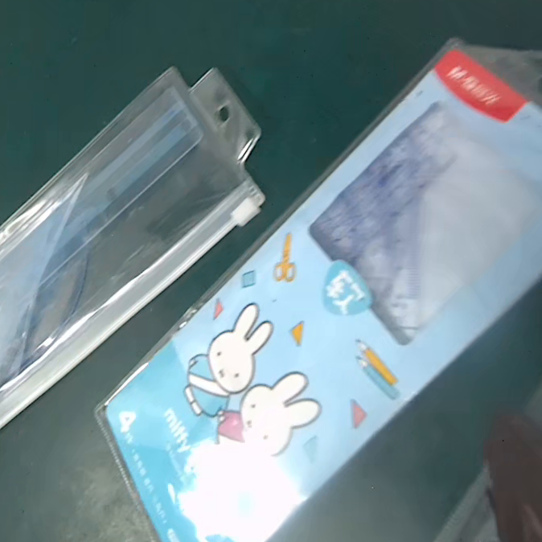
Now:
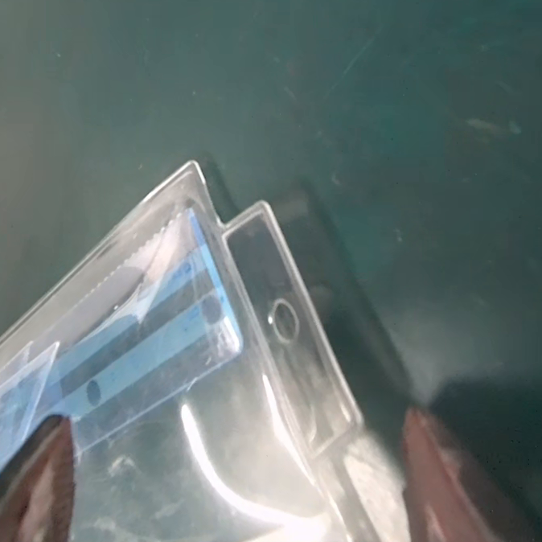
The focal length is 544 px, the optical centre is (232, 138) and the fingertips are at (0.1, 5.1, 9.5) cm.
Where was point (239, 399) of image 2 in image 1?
[202, 157]
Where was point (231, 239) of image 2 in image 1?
[195, 91]
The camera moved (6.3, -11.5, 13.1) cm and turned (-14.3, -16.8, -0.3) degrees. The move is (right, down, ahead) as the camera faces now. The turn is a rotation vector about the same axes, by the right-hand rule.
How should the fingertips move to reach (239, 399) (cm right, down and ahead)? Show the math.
In image 1: (202, 157)
Lens distortion: small
Without the rotation = (202, 157) rotated by (14.3, 16.8, 0.3) degrees = (366, 17)
Shift in y = 17 - 399 = -382 px
Pixels from centre = 17 - 138 = -121 px
Depth = (focal length · move down - pixels from centre · move ahead) / shift = (544 · (-11.5) - (-121) · 13.1) / (-382) = (-6256 - (-1585.1)) / (-382) = -4670.9 / (-382) = 12.2 cm
Right of the camera ≈ 0.1 cm
Down from the camera ≈ 5.5 cm
Offset = (right, down, depth) - fingertips = (0.1, 5.5, 12.2) - (0.1, 5.1, 9.5) = (0.0, 0.4, 2.7) cm
Would closing now pinch that exact spot? no
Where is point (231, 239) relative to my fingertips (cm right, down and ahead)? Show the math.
In image 1: (195, 91)
Lens distortion: small
Without the rotation = (195, 91) rotated by (14.3, 16.8, 0.3) degrees = (361, -56)
Shift in y = -56 - 239 = -295 px
Pixels from centre = -56 - 138 = -194 px
Depth = (focal length · move down - pixels from centre · move ahead) / shift = (544 · (-11.5) - (-194) · 13.1) / (-295) = (-6256 - (-2541.4)) / (-295) = -3714.6 / (-295) = 12.6 cm
Right of the camera = (x - centre x) · depth / focal length = (231 - 232) · 12.6 / 544 = 0.0 cm
Down from the camera = (y - centre y) · depth / focal length = (239 - 138) · 12.6 / 544 = 2.3 cm
Offset = (right, down, depth) - fingertips = (0.0, 2.3, 12.6) - (0.1, 5.1, 9.5) = (-0.1, -2.8, 3.1) cm
Would closing now pinch that exact spot? no
